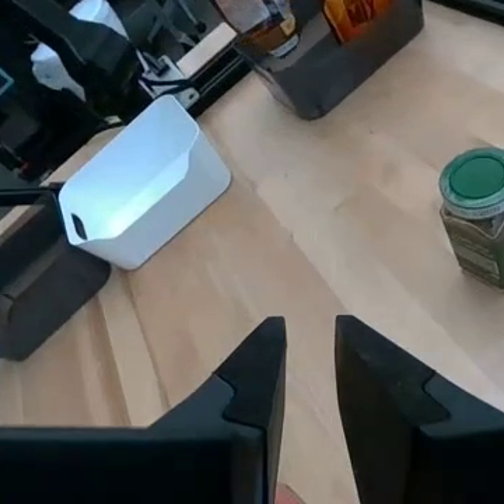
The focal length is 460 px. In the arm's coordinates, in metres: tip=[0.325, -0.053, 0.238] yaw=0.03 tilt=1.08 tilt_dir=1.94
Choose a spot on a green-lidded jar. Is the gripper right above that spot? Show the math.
Green-lidded jar: pixel (489, 212)
Where the gripper would land: (493, 482)
Gap right in the image ≈ 0.049 m
Gap up in the image ≈ 0.121 m
Image right, in the arm's axes = (cos(yaw), sin(yaw)) = (cos(0.03), sin(0.03)) = (1.000, 0.030)
Image up, in the arm's axes = (-sin(yaw), cos(yaw)) = (-0.030, 1.000)
Move = gap right × image right + gap up × image up = 0.049 × (1.000, 0.030) + 0.121 × (-0.030, 1.000) = (0.045, 0.122) m
Goal = tip + move = (0.325, -0.053) + (0.045, 0.122) = (0.370, 0.069) m
Distance to move = √(0.045² + 0.122²) = 0.130 m
Lined up (within 0.02 m)? 0.130 ≥ 0.02, so no
